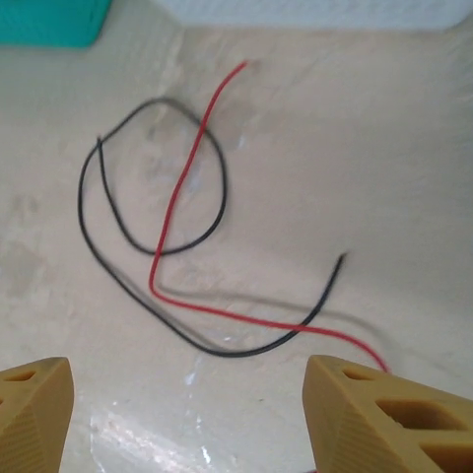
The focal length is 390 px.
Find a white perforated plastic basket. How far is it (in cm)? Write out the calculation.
Position in the image: (242, 15)
Endpoints: (172, 14), (468, 14)
Apparent size = 468 − 172 = 296 px
Real size ≈ 18.1 cm
Distance = focal length × real size ÷ apparent size = 390 × 18.1 ÷ 296 = 23.8 cm
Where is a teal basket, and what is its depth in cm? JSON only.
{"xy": [52, 24], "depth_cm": 29.5}
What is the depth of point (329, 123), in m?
0.248
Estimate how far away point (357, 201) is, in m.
0.231
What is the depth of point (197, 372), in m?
0.243
